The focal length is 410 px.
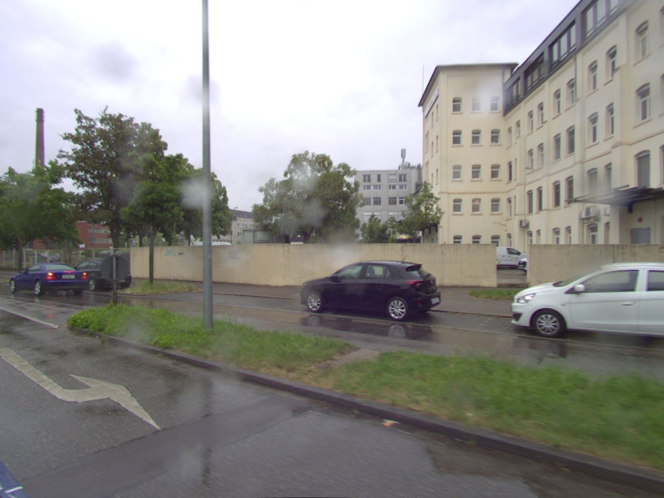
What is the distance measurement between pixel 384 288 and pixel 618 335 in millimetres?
4765

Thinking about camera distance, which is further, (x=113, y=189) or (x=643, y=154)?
(x=113, y=189)

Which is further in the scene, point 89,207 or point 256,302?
point 89,207

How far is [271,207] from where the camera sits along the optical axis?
67.8 ft

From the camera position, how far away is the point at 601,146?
28884 millimetres

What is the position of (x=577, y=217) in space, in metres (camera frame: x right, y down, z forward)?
(17.75, -2.20, 31.10)

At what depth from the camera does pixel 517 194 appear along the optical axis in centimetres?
4139

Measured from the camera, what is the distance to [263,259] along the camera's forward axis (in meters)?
18.9

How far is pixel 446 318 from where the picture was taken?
10580 mm

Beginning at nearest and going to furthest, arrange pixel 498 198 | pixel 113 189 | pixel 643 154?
pixel 643 154 → pixel 113 189 → pixel 498 198

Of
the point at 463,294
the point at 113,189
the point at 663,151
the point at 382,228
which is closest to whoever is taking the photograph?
the point at 463,294

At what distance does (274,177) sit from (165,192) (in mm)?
5616

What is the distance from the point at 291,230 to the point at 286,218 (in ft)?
4.93

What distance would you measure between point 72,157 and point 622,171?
36990 mm

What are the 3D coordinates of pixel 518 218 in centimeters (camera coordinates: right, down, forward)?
(1787, -280, 4102)

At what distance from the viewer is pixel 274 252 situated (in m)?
18.6

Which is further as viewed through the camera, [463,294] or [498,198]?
[498,198]

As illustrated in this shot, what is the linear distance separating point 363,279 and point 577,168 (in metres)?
27.5

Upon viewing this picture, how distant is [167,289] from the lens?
17.3 meters

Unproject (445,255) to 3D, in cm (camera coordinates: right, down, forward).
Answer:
(489, 25, 1825)

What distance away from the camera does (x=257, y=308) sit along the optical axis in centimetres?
1258

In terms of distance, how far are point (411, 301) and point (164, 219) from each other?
39.6 feet

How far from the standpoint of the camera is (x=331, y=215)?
2054cm
